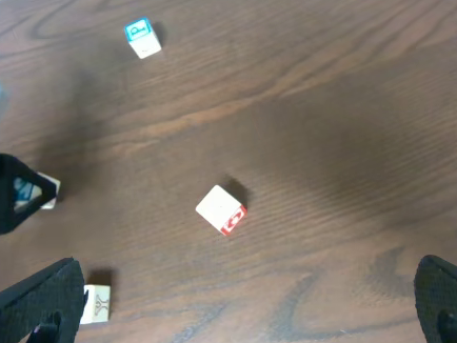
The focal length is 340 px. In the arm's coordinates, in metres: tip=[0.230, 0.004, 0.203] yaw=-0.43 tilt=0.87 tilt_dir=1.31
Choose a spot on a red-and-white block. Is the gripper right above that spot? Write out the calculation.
Red-and-white block: at (222, 208)
Going straight down, the gripper lands at: (296, 304)
Gap right in the picture ≈ -0.058 m
Gap up in the picture ≈ 0.077 m
Picture right, in the arm's axes = (cos(yaw), sin(yaw)) = (cos(-0.43), sin(-0.43)) = (0.909, -0.417)
Picture up, in the arm's axes = (-sin(yaw), cos(yaw)) = (0.417, 0.909)
Move = gap right · picture right + gap up · picture up = -0.058 · (0.909, -0.417) + 0.077 · (0.417, 0.909) = (-0.021, 0.094) m
Goal = tip + move = (0.230, 0.004) + (-0.021, 0.094) = (0.209, 0.098) m
Distance to move = √((-0.021)² + 0.094²) = 0.096 m
Lined up (within 0.02 m)? 0.096 ≥ 0.02, so no
